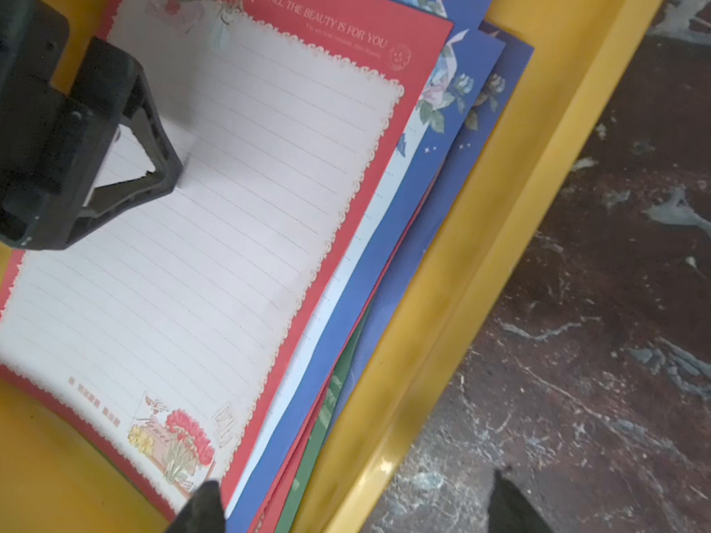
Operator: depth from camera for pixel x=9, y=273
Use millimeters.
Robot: Looks like 255 mm.
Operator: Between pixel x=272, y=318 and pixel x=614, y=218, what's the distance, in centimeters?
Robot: Somewhere around 14.6 cm.
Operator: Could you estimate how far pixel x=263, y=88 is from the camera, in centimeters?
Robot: Close to 20.8 cm.
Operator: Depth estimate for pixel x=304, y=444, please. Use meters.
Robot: Approximately 0.204 m.
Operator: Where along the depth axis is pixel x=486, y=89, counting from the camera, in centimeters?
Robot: Maybe 18.2 cm.
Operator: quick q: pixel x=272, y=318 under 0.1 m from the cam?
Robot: No
